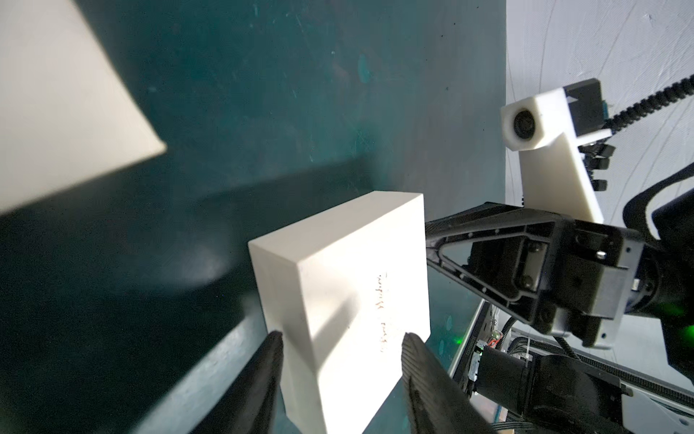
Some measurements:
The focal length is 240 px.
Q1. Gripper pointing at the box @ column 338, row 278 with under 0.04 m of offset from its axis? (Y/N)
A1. Y.

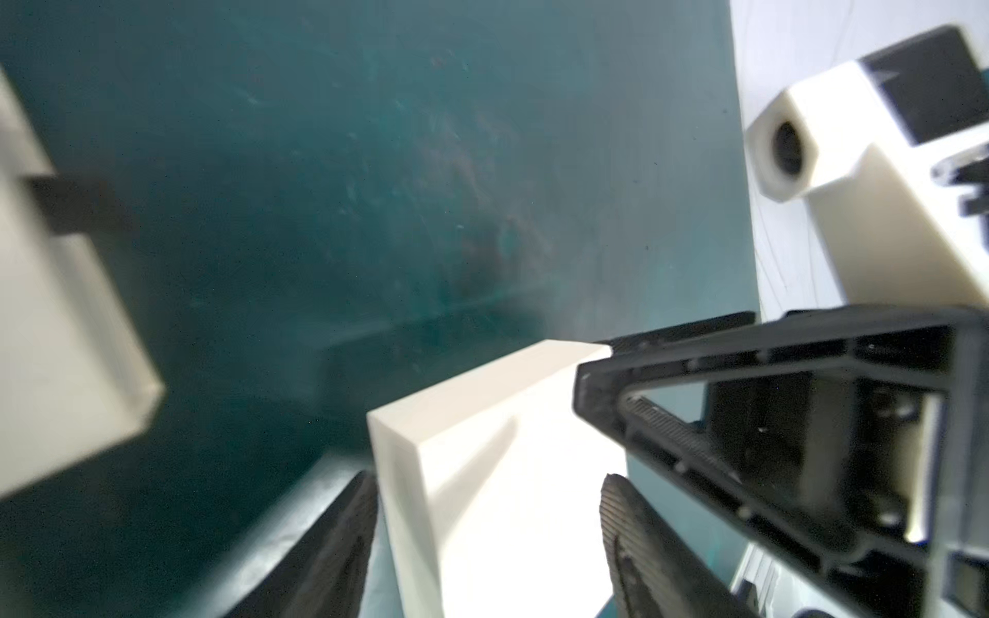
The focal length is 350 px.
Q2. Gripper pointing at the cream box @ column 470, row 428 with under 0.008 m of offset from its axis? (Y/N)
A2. N.

